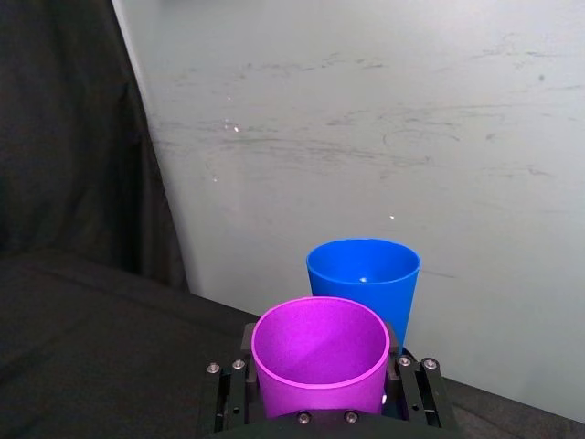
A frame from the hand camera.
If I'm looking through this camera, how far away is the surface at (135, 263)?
34.6 in.
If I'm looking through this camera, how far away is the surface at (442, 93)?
19.3 in.
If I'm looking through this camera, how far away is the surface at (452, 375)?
25.7 in.
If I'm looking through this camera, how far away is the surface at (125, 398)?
13.8 in.
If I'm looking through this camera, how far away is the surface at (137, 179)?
33.1 in.
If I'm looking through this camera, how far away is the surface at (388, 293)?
7.4 in.
